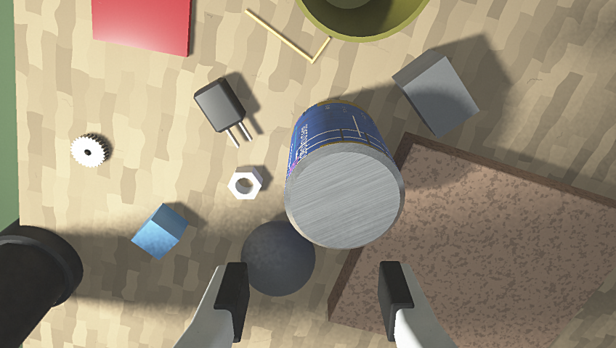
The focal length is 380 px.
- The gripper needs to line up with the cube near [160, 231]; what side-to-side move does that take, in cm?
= 13.1 left
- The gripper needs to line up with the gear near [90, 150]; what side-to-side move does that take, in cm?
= 18.8 left
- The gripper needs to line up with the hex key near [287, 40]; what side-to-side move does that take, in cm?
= 1.9 left
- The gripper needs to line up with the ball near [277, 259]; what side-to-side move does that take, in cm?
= 2.7 left
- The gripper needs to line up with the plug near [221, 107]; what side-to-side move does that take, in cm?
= 7.0 left
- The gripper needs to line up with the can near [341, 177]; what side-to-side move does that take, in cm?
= 1.7 right
